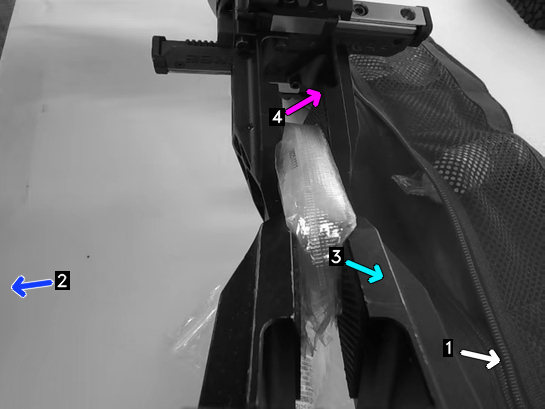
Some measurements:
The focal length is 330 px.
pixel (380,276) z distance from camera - 6.4 centimeters.
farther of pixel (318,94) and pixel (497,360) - Pixel (497,360).
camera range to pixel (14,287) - 15.6 centimeters.
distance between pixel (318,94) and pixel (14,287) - 16.8 centimeters.
